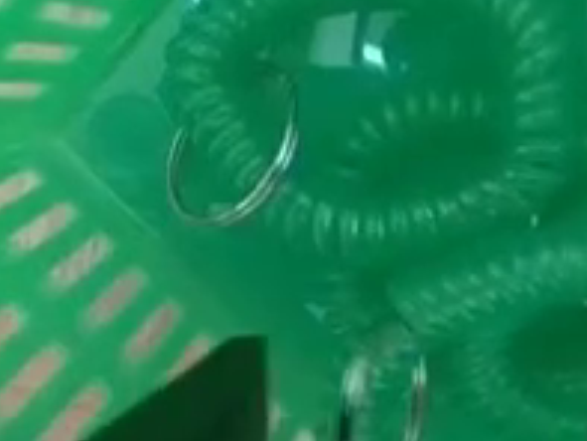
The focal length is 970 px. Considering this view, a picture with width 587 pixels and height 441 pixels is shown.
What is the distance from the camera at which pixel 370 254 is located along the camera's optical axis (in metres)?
0.13

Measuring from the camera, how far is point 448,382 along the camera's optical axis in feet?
0.43

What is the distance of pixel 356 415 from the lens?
0.14 meters

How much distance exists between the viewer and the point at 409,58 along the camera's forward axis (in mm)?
125

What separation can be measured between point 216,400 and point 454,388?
0.05 meters

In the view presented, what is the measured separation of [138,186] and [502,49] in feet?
0.20

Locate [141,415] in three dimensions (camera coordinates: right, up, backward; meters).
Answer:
(-0.013, -0.017, -0.085)

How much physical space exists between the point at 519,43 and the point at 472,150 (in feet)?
0.05

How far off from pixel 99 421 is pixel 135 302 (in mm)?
24

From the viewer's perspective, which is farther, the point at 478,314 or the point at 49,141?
the point at 49,141

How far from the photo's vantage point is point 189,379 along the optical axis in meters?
0.10

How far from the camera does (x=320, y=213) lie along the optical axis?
0.424 ft

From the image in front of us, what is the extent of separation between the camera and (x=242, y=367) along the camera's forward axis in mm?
98

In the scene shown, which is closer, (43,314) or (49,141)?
(43,314)

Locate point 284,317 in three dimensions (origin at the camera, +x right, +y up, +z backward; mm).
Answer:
(-1, -15, -146)

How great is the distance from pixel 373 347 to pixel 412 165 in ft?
0.09

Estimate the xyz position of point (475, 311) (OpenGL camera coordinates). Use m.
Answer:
(0.023, -0.012, -0.123)

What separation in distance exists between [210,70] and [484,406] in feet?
0.19

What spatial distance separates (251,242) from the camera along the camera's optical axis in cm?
14.5

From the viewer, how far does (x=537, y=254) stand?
0.385 ft
